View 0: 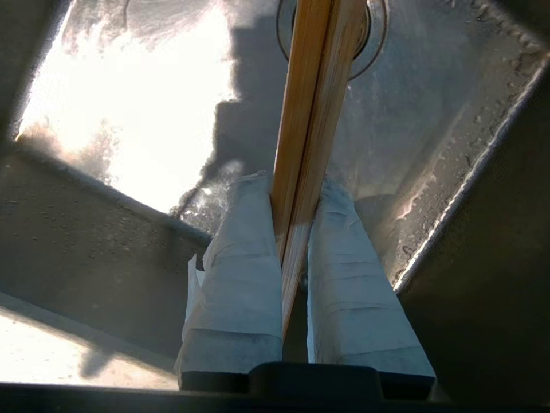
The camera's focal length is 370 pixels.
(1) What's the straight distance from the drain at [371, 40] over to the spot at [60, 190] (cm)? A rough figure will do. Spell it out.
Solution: thirty-six centimetres
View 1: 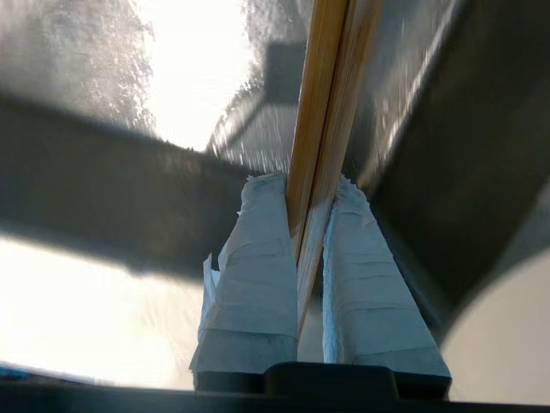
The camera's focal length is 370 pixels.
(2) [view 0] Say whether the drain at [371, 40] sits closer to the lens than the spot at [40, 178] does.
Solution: no
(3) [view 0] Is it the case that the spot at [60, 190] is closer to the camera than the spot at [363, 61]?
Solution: yes
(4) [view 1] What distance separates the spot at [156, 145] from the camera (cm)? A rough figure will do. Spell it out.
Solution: forty centimetres
